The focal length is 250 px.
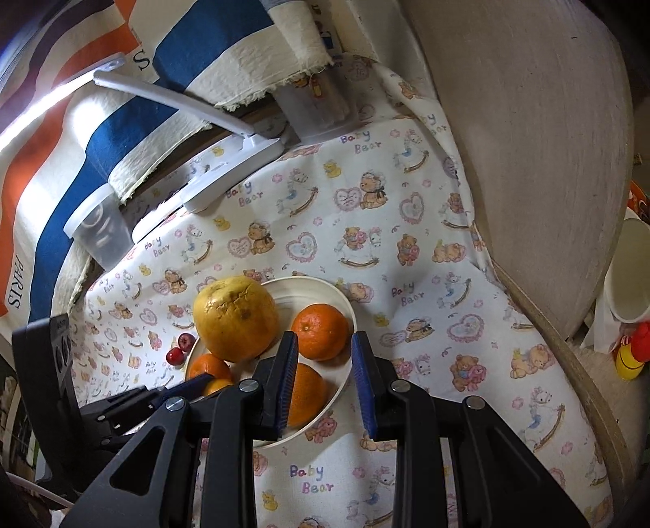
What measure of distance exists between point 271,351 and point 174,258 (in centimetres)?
16.4

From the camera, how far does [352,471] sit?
0.432 feet

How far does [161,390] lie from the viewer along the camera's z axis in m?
0.155

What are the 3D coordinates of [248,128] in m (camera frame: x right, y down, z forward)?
(-0.087, -0.166, 0.241)

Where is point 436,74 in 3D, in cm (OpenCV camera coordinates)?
(10.9, -19.4, 16.7)

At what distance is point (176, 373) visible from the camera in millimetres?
275

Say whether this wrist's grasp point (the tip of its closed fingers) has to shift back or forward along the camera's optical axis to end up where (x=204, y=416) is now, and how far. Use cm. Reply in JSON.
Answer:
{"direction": "back", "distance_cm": 6.4}

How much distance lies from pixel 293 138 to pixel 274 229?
116mm

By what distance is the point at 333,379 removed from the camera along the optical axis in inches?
7.40

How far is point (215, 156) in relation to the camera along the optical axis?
307 millimetres

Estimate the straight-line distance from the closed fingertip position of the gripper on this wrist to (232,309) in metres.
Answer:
0.112

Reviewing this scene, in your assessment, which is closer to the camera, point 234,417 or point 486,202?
point 234,417

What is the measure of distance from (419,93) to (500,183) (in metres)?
0.122

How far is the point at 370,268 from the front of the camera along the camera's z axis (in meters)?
0.256

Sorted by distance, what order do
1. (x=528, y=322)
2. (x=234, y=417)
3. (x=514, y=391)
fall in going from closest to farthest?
(x=234, y=417)
(x=514, y=391)
(x=528, y=322)

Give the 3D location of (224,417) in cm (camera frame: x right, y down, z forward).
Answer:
(-3.0, 4.3, 6.1)

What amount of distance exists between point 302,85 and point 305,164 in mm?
84

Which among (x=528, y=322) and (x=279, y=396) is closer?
(x=279, y=396)

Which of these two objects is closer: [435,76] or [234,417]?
[234,417]

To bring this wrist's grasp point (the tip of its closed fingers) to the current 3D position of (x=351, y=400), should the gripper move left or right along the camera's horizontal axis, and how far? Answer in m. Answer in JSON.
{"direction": "right", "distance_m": 0.020}

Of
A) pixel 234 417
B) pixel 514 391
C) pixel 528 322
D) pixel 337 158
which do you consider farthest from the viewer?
pixel 337 158

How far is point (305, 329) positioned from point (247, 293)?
6.5 cm

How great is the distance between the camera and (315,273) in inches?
11.15

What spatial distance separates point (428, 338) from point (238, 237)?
0.222 meters

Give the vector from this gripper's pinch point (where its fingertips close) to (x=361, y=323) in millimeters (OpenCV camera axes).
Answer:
(38, 17, 132)

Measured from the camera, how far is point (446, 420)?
2.49 inches

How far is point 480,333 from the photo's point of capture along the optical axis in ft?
0.600
